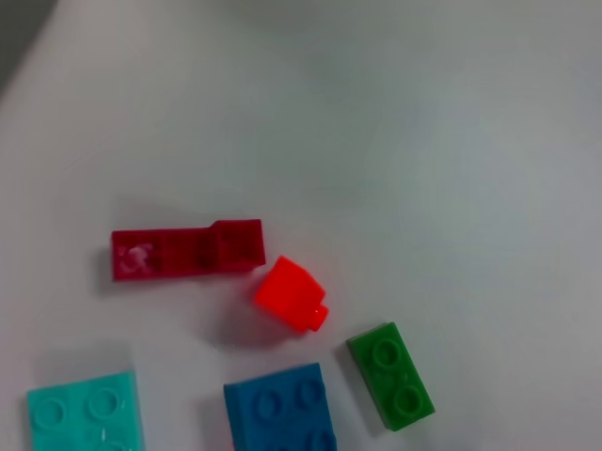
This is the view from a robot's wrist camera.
How far away does the spot at x=418, y=140 sit from the point where this was shot? I need it in cm. Answer in JSON.
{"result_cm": 21.1}

How far does the camera sit from the dark red block located at x=187, y=251? I need it in cm. Answer in JSON.
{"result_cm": 18.8}

Quick one: depth of the spot at x=108, y=305? I need it in cm. Answer in JSON.
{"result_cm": 19.0}

The spot at x=338, y=240: less than 14 cm from camera? Answer in JSON.
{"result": false}

